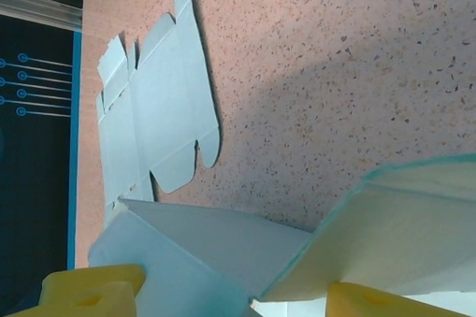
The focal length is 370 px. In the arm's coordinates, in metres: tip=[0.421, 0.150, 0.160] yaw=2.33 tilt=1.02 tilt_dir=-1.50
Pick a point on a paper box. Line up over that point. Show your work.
Paper box: at (196, 305)
Where the gripper would land: (245, 296)
Offset right in the image ≈ -0.019 m
Offset up in the image ≈ -0.005 m
Image right, in the arm's axes = (cos(yaw), sin(yaw)) = (cos(2.33), sin(2.33)) = (-0.688, 0.725)
Image up, in the arm's axes = (-sin(yaw), cos(yaw)) = (-0.725, -0.688)
Move = offset right * image right + offset up * image up = -0.019 * (-0.688, 0.725) + (-0.005) * (-0.725, -0.688) = (0.017, -0.010) m
Goal = tip + move = (0.421, 0.150) + (0.017, -0.010) = (0.438, 0.140) m
Length of the move = sqrt(0.017^2 + (-0.010)^2) = 0.01972 m
Lined up before moving (within 0.02 m)? 0.01972 < 0.02, so yes
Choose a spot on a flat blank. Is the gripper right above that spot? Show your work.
Flat blank: at (153, 114)
Where the gripper would land: (245, 296)
Offset right in the image ≈ -0.329 m
Offset up in the image ≈ 0.136 m
Image right, in the arm's axes = (cos(yaw), sin(yaw)) = (cos(2.33), sin(2.33)) = (-0.688, 0.725)
Image up, in the arm's axes = (-sin(yaw), cos(yaw)) = (-0.725, -0.688)
Move = offset right * image right + offset up * image up = -0.329 * (-0.688, 0.725) + 0.136 * (-0.725, -0.688) = (0.128, -0.332) m
Goal = tip + move = (0.421, 0.150) + (0.128, -0.332) = (0.549, -0.182) m
Length of the move = sqrt(0.128^2 + (-0.332)^2) = 0.356 m
Lined up (within 0.02 m)? 0.356 >= 0.02, so no
